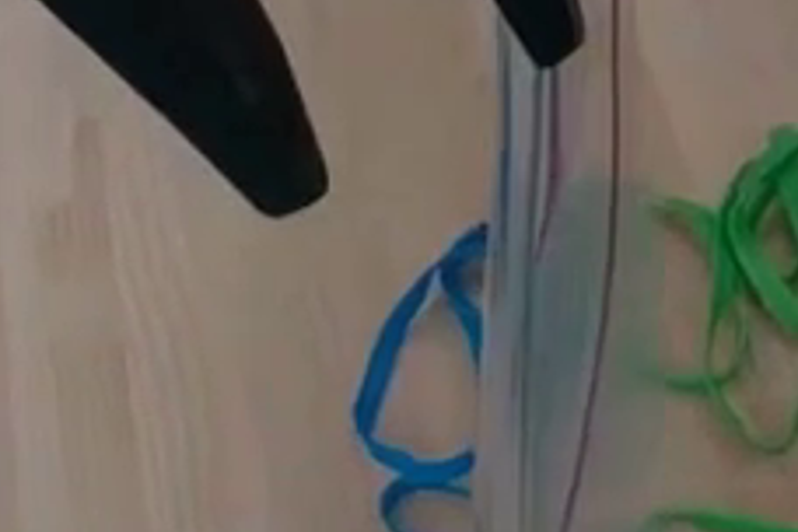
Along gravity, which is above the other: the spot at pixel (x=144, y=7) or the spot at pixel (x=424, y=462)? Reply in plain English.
The spot at pixel (x=144, y=7) is higher.
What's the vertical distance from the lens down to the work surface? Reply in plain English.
The camera is at 27.3 cm.
